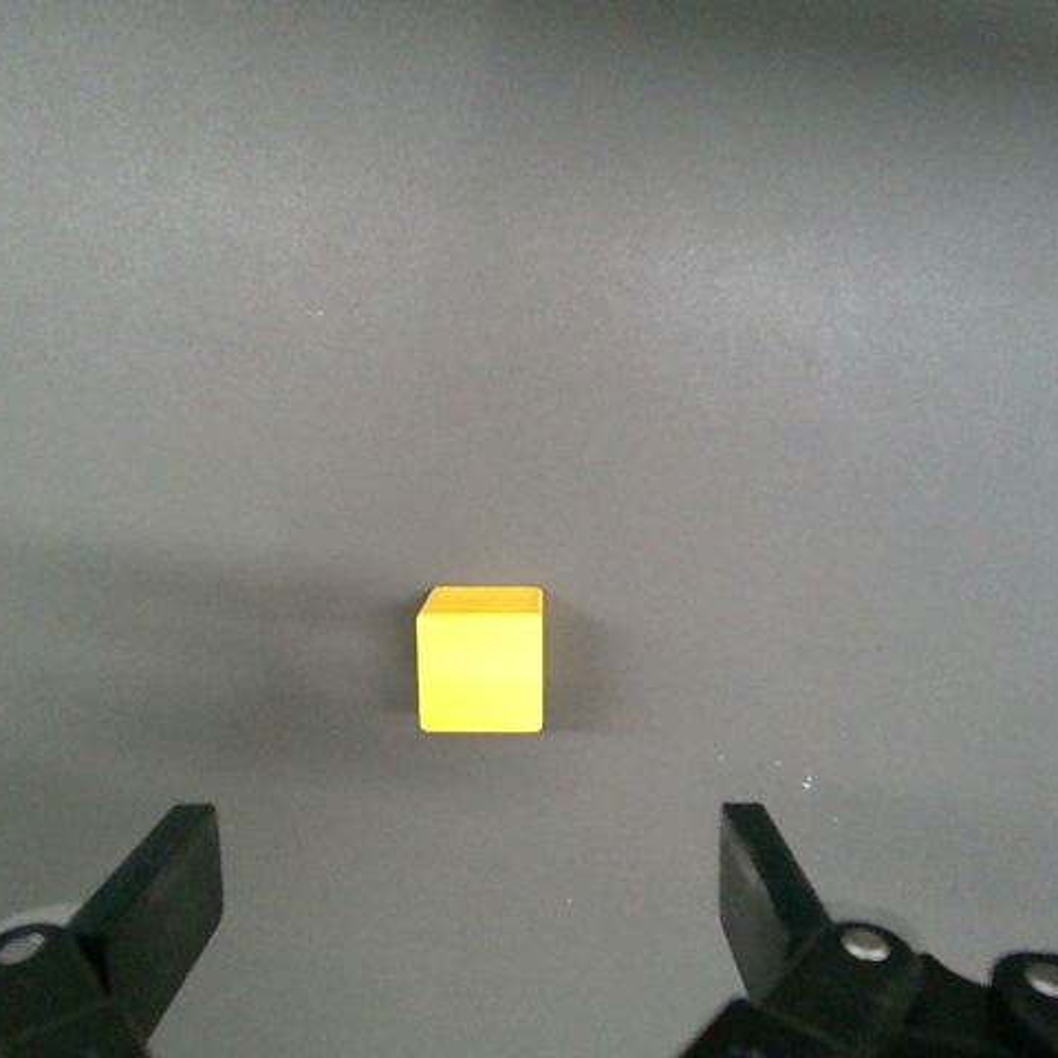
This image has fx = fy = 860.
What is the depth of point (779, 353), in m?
0.368
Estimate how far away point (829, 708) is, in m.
0.392
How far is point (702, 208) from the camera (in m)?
0.360
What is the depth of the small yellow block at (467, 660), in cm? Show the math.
True size: about 5.0 cm
Edges: (417, 660), (543, 660)
Size in the image = 543 - 417 = 126 px
Depth = focal length * true size / size in the image = 860 * 5.0 / 126 = 34.1 cm
